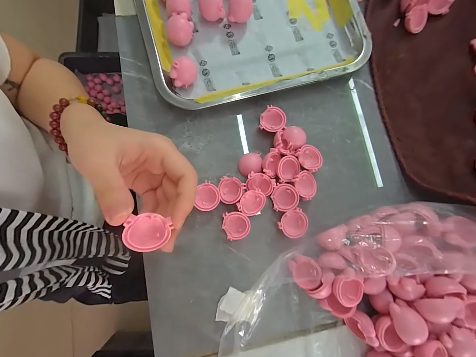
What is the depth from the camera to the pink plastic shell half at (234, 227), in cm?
22.6
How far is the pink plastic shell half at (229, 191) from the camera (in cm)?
22.8
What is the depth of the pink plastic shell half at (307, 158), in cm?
24.2
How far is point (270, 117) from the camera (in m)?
0.237
